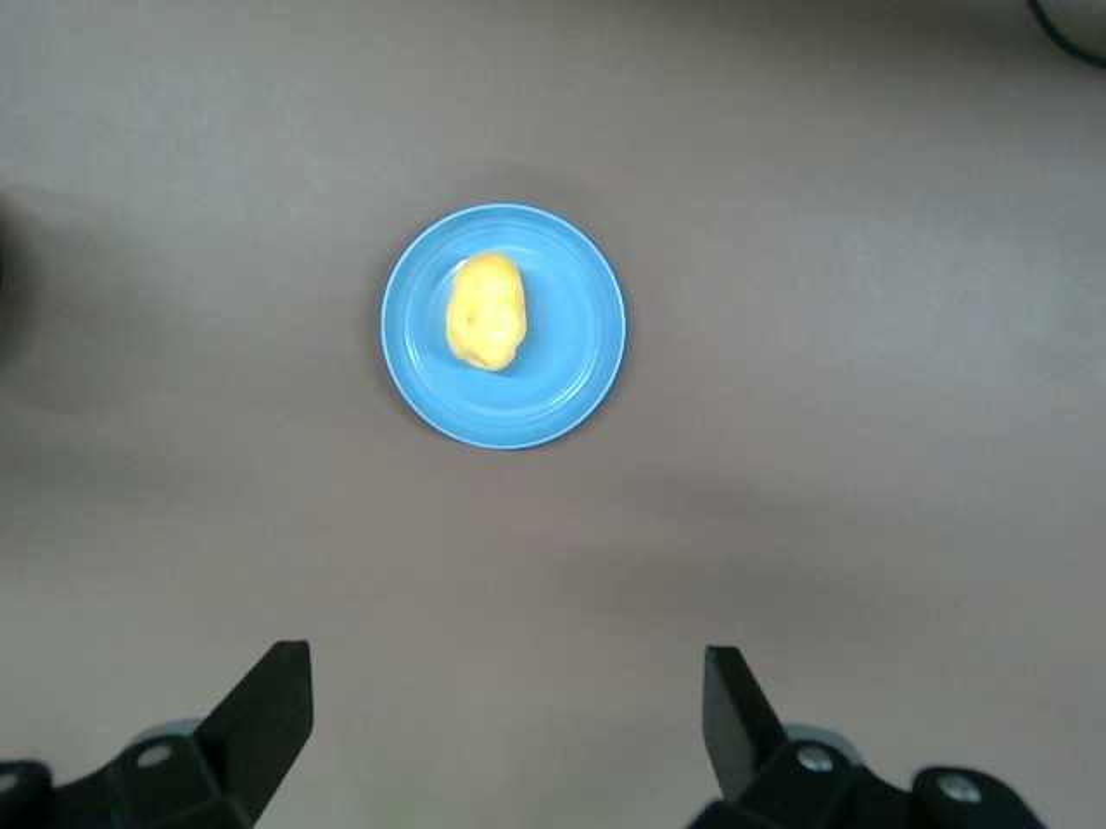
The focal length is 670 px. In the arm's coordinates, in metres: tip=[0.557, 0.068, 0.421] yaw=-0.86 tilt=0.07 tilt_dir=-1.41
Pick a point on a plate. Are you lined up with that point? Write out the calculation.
Plate: pixel (521, 406)
Going straight down, the gripper lands at: (510, 415)
Gap right in the image: about 0.009 m
Gap up in the image: about 0.007 m
Image right, in the arm's axes = (cos(yaw), sin(yaw)) = (cos(-0.86), sin(-0.86)) = (0.652, -0.758)
Image up, in the arm's axes = (-sin(yaw), cos(yaw)) = (0.758, 0.652)
Move = gap right * image right + gap up * image up = 0.009 * (0.652, -0.758) + 0.007 * (0.758, 0.652) = (0.011, -0.002) m
Goal = tip + move = (0.557, 0.068) + (0.011, -0.002) = (0.568, 0.066) m
Length of the move = sqrt(0.011^2 + (-0.002)^2) = 0.011 m
Lined up (within 0.02 m)? 0.011 < 0.02, so yes
